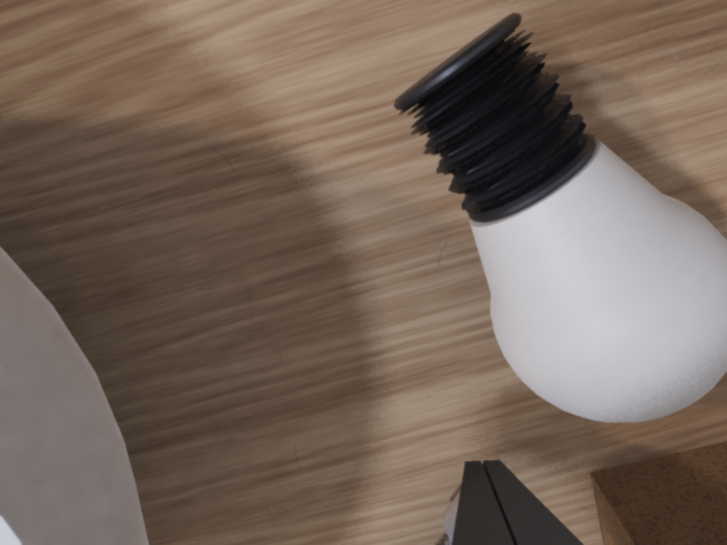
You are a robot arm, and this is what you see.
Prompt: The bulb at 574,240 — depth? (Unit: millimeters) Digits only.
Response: 92

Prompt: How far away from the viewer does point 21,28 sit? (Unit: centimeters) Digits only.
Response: 11.7

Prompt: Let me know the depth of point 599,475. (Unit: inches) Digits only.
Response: 5.7

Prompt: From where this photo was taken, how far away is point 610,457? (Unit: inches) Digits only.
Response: 5.7

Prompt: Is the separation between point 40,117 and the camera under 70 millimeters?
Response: No

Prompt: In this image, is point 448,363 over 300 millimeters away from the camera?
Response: No

